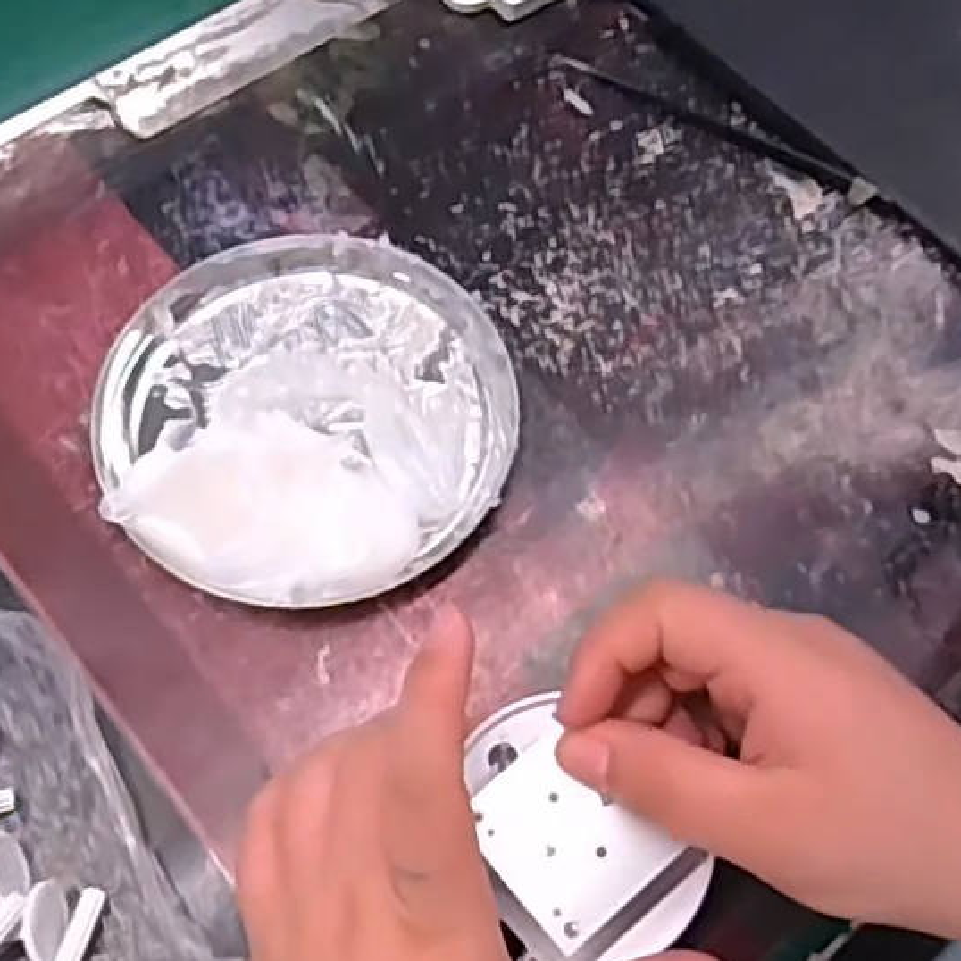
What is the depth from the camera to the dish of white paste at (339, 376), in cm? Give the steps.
Opposite edges: (88, 422), (521, 422)
Real size across the view: about 13.5 cm
Size in pixels = 521 - 88 = 433 px
Focal length: about 1060 px
Distance from the camera = focal length * real size / size in pixels = 1060 * 13.5 / 433 = 33.0 cm
